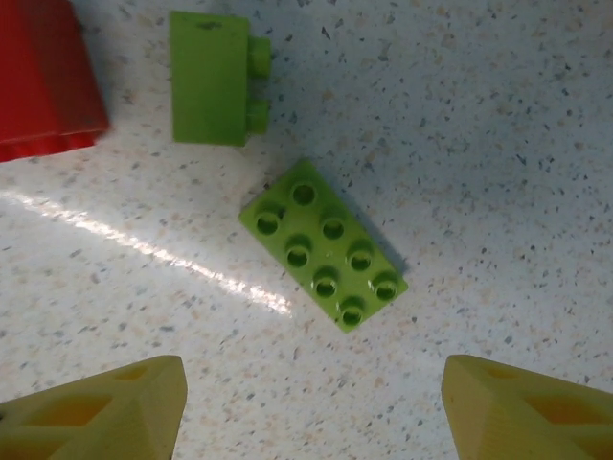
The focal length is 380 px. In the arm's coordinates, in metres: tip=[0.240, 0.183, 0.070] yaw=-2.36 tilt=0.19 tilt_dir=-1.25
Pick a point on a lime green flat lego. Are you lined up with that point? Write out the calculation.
Lime green flat lego: pixel (326, 244)
Going straight down, the gripper lands at: (301, 289)
Gap right in the image: about 0.010 m
Gap up in the image: about 0.017 m
Image right, in the arm's axes = (cos(yaw), sin(yaw)) = (cos(-2.36), sin(-2.36)) = (-0.710, -0.704)
Image up, in the arm's axes = (-sin(yaw), cos(yaw)) = (0.704, -0.710)
Move = gap right * image right + gap up * image up = 0.010 * (-0.710, -0.704) + 0.017 * (0.704, -0.710) = (0.005, -0.019) m
Target = tip + move = (0.240, 0.183) + (0.005, -0.019) = (0.245, 0.164) m
Length of the move = sqrt(0.005^2 + (-0.019)^2) = 0.01965 m
Lined up (within 0.02 m)? 0.01965 < 0.02, so yes
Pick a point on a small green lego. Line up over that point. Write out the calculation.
Small green lego: pixel (212, 91)
Going straight down, the gripper lands at: (301, 289)
Gap right in the image: about -0.023 m
Gap up in the image: about 0.068 m
Image right, in the arm's axes = (cos(yaw), sin(yaw)) = (cos(-2.36), sin(-2.36)) = (-0.710, -0.704)
Image up, in the arm's axes = (-sin(yaw), cos(yaw)) = (0.704, -0.710)
Move = gap right * image right + gap up * image up = -0.023 * (-0.710, -0.704) + 0.068 * (0.704, -0.710) = (0.064, -0.032) m
Target = tip + move = (0.240, 0.183) + (0.064, -0.032) = (0.304, 0.151) m
Length of the move = sqrt(0.064^2 + (-0.032)^2) = 0.072 m
Lined up before moving (within 0.02 m)? 0.072 >= 0.02, so no
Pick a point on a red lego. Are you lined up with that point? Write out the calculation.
Red lego: pixel (43, 80)
Going straight down, the gripper lands at: (301, 289)
Gap right in the image: about -0.065 m
Gap up in the image: about 0.070 m
Image right, in the arm's axes = (cos(yaw), sin(yaw)) = (cos(-2.36), sin(-2.36)) = (-0.710, -0.704)
Image up, in the arm's axes = (-sin(yaw), cos(yaw)) = (0.704, -0.710)
Move = gap right * image right + gap up * image up = -0.065 * (-0.710, -0.704) + 0.070 * (0.704, -0.710) = (0.095, -0.004) m
Target = tip + move = (0.240, 0.183) + (0.095, -0.004) = (0.335, 0.179) m
Length of the move = sqrt(0.095^2 + (-0.004)^2) = 0.095 m
Lined up (within 0.02 m)? 0.095 >= 0.02, so no
